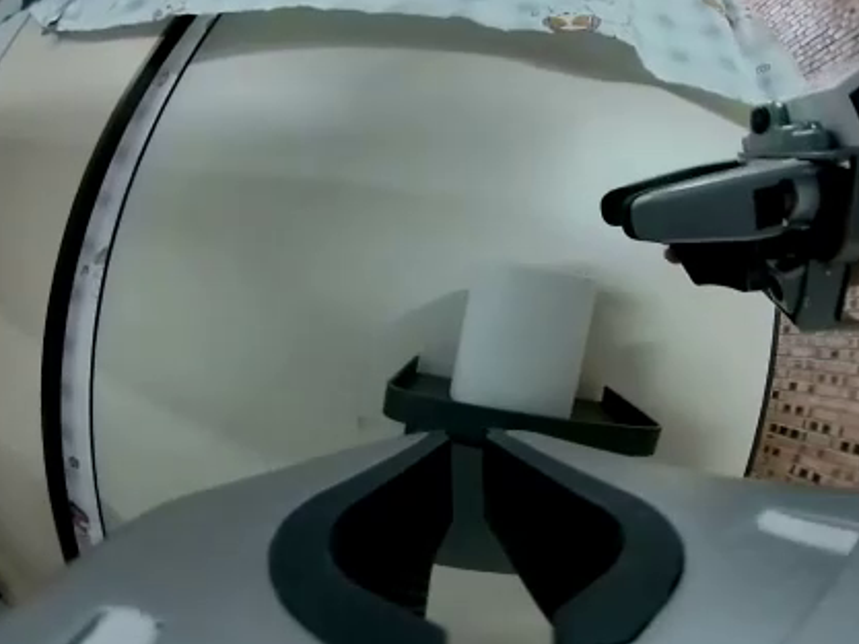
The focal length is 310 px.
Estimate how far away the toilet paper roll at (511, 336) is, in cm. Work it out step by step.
Actual span ≈ 8.0 cm
Edge pixels: (462, 327), (583, 351)
Span in the image = sqrt((583 - 462)^2 + (351 - 327)^2) = 123 px
Distance from the camera = focal length * actual span / span in the image = 310 * 8.0 / 123 = 20.2 cm
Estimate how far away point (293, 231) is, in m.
0.289
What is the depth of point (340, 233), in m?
0.288
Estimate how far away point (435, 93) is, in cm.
30.7
